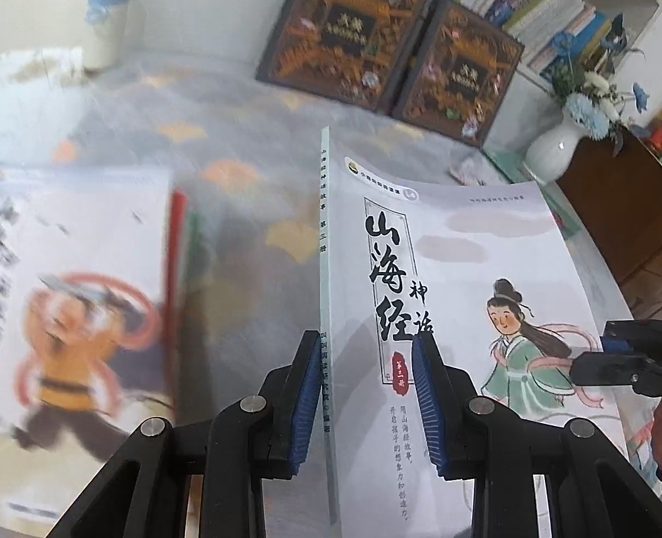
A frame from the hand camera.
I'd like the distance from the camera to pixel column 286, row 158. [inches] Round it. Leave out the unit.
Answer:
14
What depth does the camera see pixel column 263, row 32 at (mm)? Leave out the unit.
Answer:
436
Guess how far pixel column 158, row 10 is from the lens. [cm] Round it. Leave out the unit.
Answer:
37
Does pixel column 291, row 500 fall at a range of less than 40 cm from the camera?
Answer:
Yes.
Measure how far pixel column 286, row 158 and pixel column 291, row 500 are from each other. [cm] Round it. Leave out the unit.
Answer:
31
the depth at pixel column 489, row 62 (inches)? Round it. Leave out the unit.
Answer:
18
